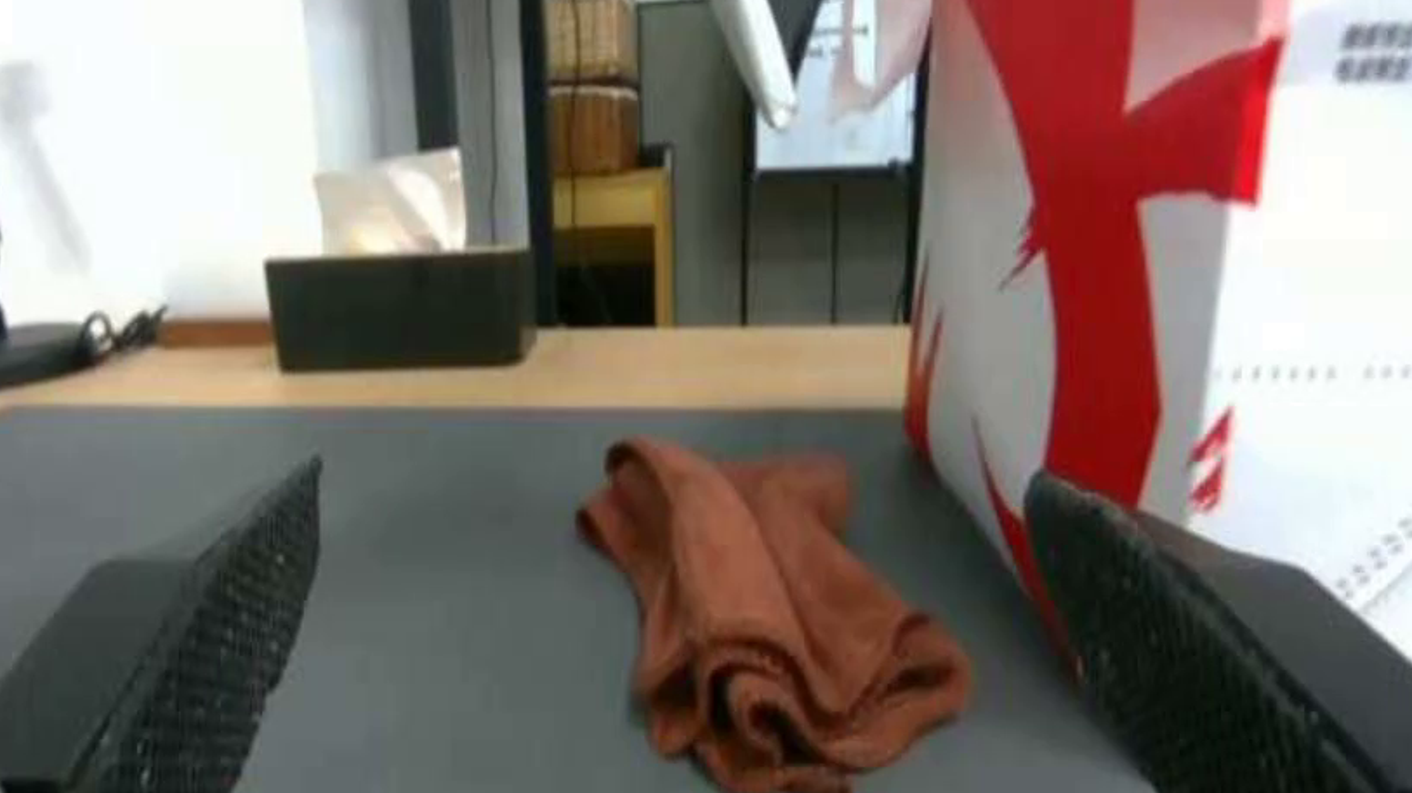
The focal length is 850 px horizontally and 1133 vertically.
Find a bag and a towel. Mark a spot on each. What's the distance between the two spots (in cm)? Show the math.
Bag: pixel (1154, 172), depth ≈ 25.3 cm
Towel: pixel (761, 613), depth ≈ 28.0 cm
Gap across the image ≈ 15.4 cm
Depth gap = 28.0 - 25.3 = 2.7 cm
Distance = √(gap across the image² + depth gap²) = √(15.4² + 2.7²) = 15.6 cm
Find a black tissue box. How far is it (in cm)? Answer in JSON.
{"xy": [396, 309], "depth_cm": 76.4}
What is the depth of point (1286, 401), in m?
0.237
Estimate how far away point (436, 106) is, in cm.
102.4
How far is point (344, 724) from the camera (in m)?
0.309
